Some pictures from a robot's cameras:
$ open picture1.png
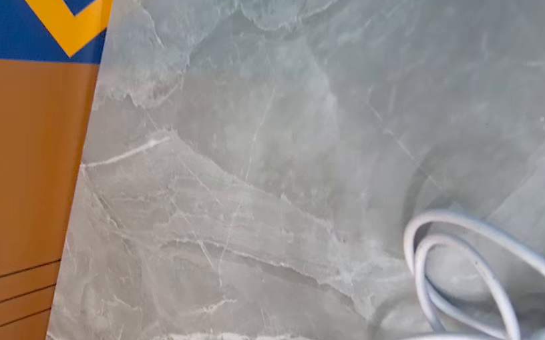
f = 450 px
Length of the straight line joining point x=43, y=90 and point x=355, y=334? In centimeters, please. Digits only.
27.9
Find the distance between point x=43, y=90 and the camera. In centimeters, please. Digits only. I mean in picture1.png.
35.0
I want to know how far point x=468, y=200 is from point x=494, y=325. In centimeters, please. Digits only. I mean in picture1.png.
4.7
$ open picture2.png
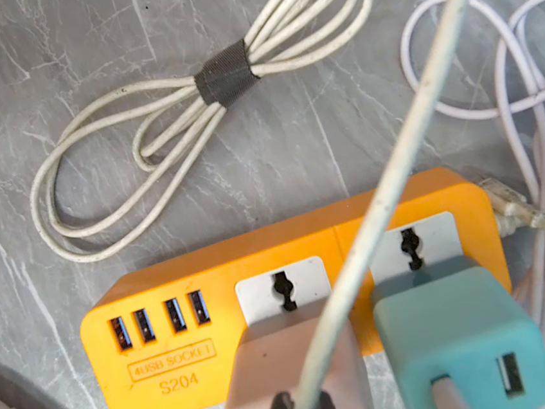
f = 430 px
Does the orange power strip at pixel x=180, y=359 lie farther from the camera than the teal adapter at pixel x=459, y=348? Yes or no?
yes
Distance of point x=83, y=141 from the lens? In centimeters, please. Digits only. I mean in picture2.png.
22.7
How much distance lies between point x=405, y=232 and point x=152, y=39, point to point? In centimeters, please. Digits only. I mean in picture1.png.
18.6
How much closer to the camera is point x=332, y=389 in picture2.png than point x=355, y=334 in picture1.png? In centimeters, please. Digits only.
8.6
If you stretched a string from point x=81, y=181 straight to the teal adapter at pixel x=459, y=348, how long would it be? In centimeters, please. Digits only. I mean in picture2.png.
18.8
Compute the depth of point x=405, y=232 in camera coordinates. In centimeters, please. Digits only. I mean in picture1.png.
18.3
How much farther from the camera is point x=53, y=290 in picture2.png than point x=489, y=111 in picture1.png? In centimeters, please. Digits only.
6.5
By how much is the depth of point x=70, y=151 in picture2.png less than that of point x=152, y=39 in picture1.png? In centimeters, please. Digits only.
5.7
